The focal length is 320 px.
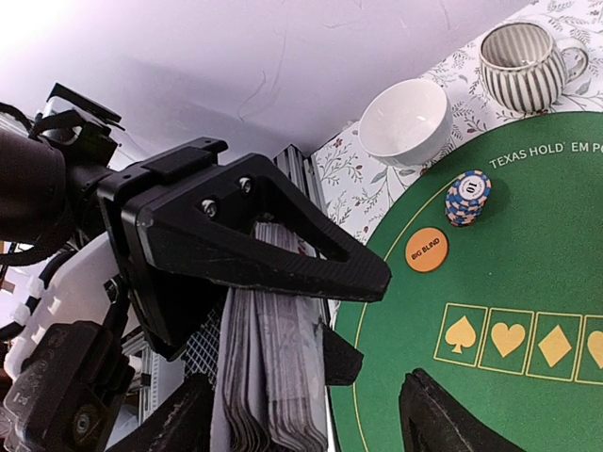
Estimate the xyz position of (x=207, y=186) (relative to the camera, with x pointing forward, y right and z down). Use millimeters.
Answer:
(110, -34, -13)

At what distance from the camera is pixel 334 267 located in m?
0.101

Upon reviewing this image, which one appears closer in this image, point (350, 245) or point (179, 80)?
point (350, 245)

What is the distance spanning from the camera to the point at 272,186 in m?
0.128

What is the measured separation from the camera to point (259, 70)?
0.482 m

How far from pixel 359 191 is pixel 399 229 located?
0.095 m

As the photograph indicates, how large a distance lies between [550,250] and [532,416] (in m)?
0.145

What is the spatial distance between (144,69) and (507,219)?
21.90 inches

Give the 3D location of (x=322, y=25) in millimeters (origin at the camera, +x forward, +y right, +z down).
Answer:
(431, 30, -306)

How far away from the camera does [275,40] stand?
17.49 inches

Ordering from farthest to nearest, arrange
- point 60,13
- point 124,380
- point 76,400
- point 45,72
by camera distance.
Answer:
point 45,72
point 60,13
point 124,380
point 76,400

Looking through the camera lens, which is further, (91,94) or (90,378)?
(91,94)

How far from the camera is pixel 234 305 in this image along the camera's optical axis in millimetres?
98

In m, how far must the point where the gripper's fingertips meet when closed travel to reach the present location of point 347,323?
0.273

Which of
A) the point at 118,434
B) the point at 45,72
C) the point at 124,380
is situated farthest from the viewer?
the point at 118,434

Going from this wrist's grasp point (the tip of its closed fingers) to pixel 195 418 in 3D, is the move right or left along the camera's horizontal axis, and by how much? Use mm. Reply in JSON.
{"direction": "left", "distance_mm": 33}

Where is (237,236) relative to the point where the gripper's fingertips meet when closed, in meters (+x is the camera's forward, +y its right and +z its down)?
(0.004, -0.021, -0.048)

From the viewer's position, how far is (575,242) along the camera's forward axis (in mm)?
214

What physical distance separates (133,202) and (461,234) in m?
0.300

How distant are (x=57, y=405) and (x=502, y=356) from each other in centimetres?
29.7

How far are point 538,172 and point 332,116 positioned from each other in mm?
380

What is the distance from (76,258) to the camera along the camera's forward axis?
100mm

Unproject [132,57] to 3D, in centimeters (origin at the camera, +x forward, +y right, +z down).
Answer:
(42.6, -27.9, -27.2)

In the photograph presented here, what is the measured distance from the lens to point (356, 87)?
0.519 meters

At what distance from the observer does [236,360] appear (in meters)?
0.084

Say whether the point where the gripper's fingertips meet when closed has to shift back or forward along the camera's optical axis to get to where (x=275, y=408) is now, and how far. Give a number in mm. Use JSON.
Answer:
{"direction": "back", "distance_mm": 22}

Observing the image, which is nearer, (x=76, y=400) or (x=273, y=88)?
(x=76, y=400)
